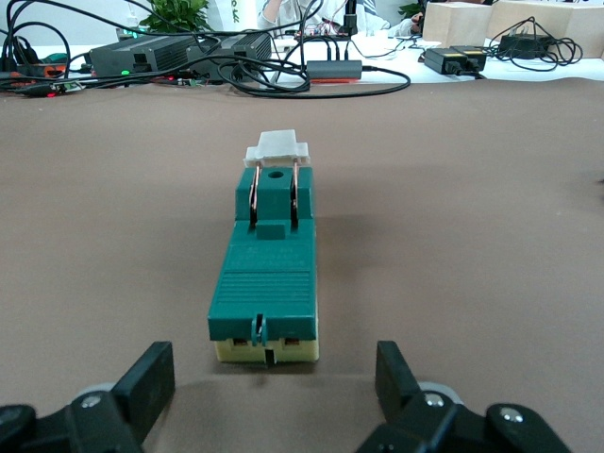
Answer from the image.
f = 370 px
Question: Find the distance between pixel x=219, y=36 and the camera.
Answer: 28.0 in.

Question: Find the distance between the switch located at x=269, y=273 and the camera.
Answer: 6.5 in.

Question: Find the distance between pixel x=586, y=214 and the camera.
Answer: 9.7 in.

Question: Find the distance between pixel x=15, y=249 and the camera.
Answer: 9.2 in.

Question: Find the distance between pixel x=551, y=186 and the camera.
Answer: 11.1 in.

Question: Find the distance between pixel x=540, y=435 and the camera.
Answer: 3.4 in.

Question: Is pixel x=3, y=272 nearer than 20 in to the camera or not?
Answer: Yes.

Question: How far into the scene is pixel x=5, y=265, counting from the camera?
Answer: 8.6 in.

